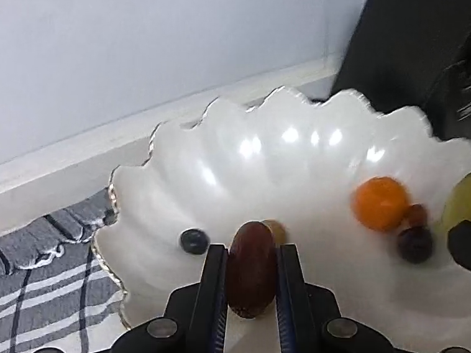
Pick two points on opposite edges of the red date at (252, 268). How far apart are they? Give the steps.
Physical size ≈ 3.3 cm
Edge pixels: (243, 317), (261, 221)
Apparent size = √((261 − 243)² + (317 − 221)²) = 98 px
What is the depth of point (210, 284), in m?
0.094
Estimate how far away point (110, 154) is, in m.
0.342
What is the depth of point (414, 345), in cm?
19.9
